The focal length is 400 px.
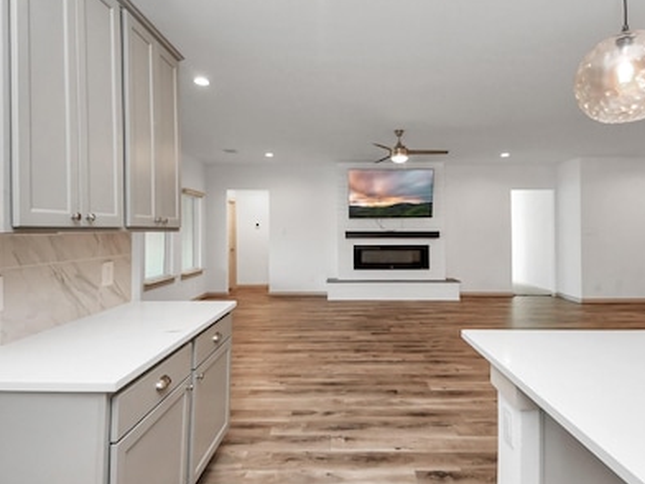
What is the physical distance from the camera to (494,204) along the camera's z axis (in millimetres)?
7912

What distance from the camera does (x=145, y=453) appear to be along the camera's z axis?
1514 millimetres

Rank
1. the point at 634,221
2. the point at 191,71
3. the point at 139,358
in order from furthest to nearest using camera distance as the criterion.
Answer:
1. the point at 634,221
2. the point at 191,71
3. the point at 139,358

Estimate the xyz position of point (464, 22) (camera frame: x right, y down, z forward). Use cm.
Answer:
(90, -138, 240)

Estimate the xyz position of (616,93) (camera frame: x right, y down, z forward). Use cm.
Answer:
(108, -55, 139)

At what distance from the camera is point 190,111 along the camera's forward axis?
4.41 metres

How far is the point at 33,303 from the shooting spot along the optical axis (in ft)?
6.10

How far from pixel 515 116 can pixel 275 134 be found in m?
3.05

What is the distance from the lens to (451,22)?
2398 mm

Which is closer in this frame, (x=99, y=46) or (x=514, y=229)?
(x=99, y=46)

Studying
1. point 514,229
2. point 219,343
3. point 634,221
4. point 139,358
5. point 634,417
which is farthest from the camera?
point 514,229

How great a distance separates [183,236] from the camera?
7.28 meters

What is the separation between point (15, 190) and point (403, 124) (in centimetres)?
431

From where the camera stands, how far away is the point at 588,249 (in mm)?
7066

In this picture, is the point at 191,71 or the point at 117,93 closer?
the point at 117,93

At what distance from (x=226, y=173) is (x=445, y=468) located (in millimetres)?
6957

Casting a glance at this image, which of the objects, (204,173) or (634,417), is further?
(204,173)

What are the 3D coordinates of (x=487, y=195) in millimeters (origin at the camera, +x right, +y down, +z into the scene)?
(3373, -975, 7916)

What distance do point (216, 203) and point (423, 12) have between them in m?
6.57

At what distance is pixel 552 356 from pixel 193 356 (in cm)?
150

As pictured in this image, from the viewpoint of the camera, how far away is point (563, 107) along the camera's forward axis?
4.17 meters

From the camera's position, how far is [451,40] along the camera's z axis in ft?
8.68

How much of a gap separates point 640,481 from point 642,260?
8.24 metres
